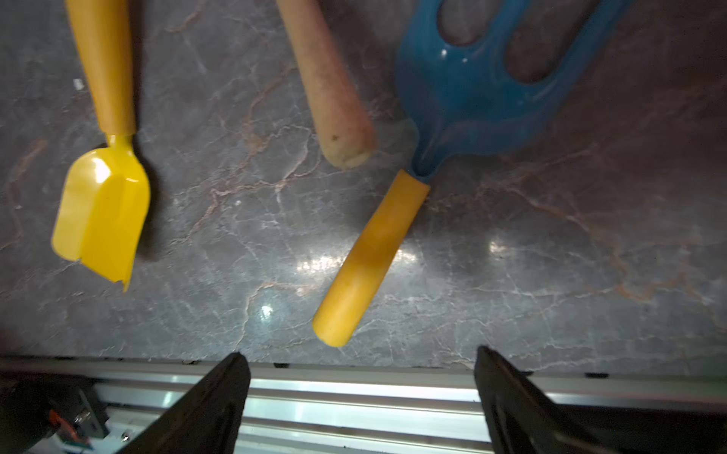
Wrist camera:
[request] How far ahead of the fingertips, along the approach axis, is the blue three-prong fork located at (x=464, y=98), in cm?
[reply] 6.6 centimetres.
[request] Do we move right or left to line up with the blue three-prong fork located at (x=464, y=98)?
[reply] Right.
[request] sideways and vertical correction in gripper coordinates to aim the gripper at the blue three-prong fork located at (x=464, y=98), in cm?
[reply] Right 4.7 centimetres / up 8.3 centimetres.
